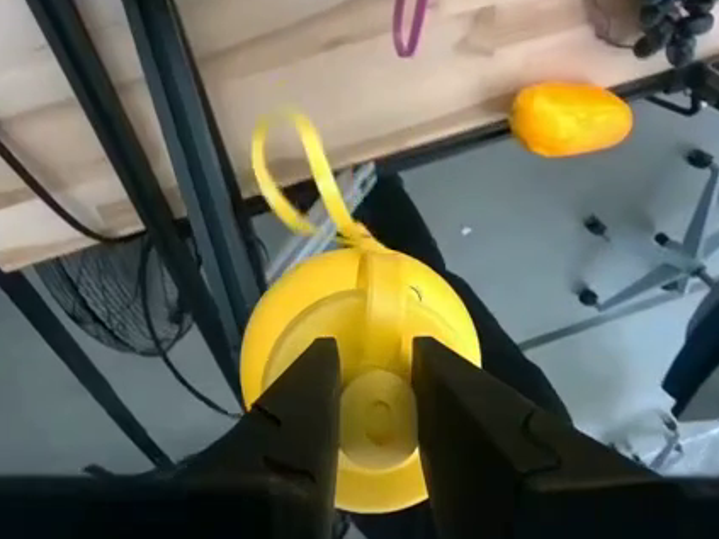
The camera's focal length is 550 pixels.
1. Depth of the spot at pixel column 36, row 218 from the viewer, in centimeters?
around 37.8cm
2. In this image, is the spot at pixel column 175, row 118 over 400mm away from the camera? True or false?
false
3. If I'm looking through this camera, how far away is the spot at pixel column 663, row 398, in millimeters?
around 3125mm
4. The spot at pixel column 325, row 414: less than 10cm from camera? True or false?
true
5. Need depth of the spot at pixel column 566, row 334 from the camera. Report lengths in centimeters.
around 235.9cm
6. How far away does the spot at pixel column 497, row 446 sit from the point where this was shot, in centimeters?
around 6.6cm
